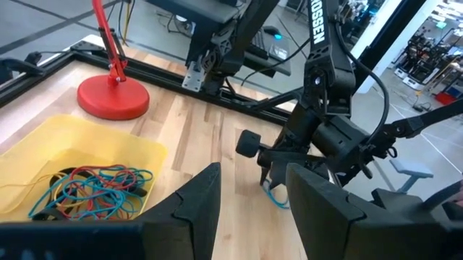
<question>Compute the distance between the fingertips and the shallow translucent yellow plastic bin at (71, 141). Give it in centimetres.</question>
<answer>approx. 41 centimetres</answer>
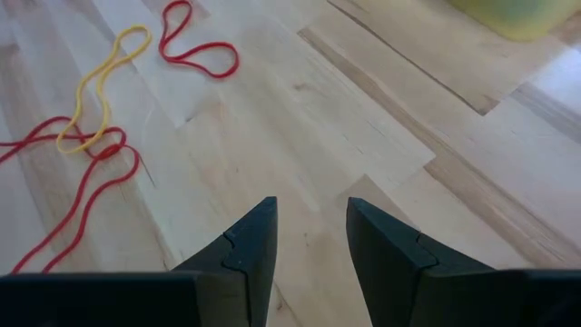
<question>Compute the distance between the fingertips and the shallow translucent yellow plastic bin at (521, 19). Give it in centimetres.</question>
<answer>approx. 24 centimetres</answer>
